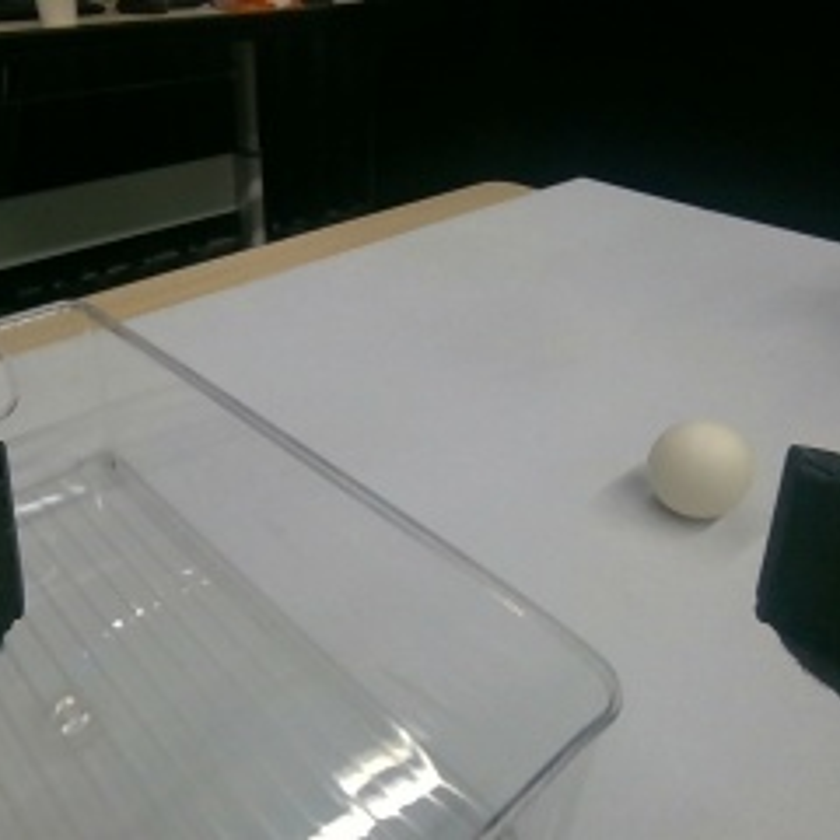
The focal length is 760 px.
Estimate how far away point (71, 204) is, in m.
1.802
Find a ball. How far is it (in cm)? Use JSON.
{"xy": [698, 467], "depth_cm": 29.8}
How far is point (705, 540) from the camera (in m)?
0.309
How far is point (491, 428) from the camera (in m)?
0.377
